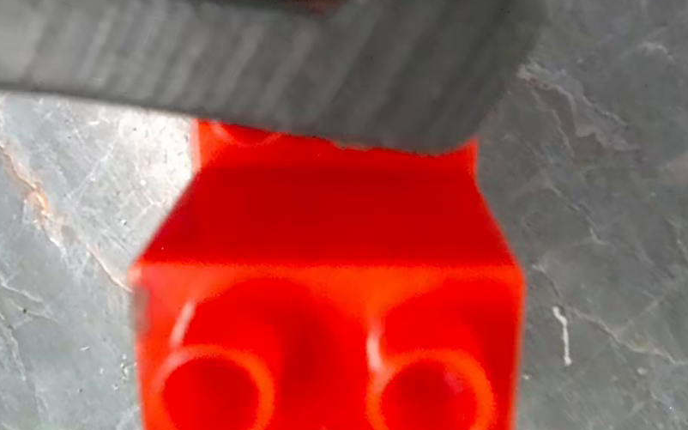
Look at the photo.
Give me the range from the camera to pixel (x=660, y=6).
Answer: Relative to the camera, pixel (x=660, y=6) sits at a depth of 13.6 centimeters.
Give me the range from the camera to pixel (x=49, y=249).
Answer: Relative to the camera, pixel (x=49, y=249) sits at a depth of 18.1 centimeters.
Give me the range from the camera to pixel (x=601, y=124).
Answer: Relative to the camera, pixel (x=601, y=124) sits at a depth of 14.6 centimeters.
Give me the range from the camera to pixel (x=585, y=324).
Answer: Relative to the camera, pixel (x=585, y=324) sits at a depth of 16.2 centimeters.
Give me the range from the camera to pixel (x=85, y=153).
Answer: Relative to the camera, pixel (x=85, y=153) sits at a depth of 17.0 centimeters.
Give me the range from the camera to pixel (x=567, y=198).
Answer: Relative to the camera, pixel (x=567, y=198) sits at a depth of 15.3 centimeters.
